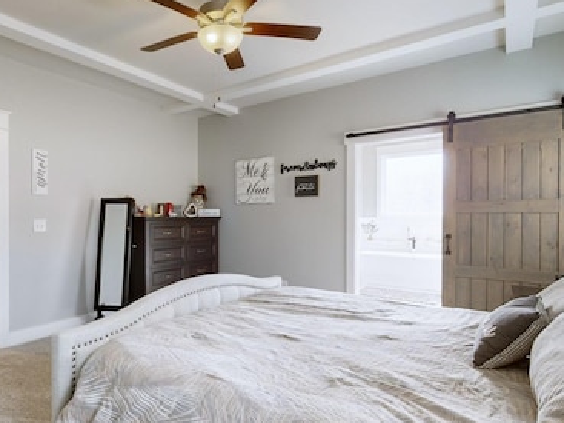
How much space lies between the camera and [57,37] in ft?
9.48

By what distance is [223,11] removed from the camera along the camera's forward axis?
2.29 meters

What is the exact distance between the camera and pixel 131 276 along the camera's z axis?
4160mm

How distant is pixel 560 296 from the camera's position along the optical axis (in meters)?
1.97

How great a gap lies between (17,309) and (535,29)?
4.89 meters

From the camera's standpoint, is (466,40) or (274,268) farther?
(274,268)

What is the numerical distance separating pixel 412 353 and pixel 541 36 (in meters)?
3.11

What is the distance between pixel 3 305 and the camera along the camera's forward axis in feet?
10.5

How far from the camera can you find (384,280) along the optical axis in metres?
6.05

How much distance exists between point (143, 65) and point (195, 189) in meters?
2.04

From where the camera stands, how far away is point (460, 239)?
3918 mm

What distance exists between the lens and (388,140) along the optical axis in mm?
4244

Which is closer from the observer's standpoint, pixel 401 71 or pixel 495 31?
pixel 495 31

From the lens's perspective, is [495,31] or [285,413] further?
[495,31]

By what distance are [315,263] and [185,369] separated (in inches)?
131

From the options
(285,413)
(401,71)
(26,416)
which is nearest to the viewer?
(285,413)

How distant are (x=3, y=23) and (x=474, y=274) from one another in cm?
424

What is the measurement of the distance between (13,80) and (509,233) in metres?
4.52

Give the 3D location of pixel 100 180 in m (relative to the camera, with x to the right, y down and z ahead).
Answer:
(-2.01, -0.34, 4.14)

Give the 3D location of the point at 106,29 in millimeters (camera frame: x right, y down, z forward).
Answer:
(-1340, -1381, 2879)

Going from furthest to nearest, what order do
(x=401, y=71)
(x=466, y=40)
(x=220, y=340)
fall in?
1. (x=401, y=71)
2. (x=466, y=40)
3. (x=220, y=340)

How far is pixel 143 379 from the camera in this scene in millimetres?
1349

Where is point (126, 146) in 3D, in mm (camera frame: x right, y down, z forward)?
(-1827, -753, 4442)
